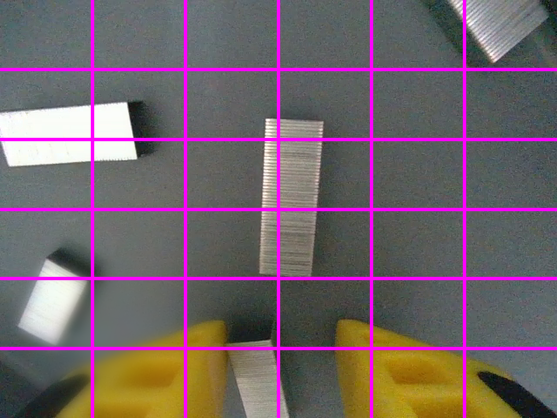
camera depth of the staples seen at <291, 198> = 7.6cm
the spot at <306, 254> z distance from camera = 8.0cm
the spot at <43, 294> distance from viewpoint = 9.2cm
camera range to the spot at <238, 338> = 9.5cm
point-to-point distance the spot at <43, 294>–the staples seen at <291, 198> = 7.4cm
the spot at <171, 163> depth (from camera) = 8.5cm
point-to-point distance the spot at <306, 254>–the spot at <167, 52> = 5.6cm
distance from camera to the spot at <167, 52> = 7.7cm
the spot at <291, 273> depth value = 8.1cm
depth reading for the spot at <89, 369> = 6.6cm
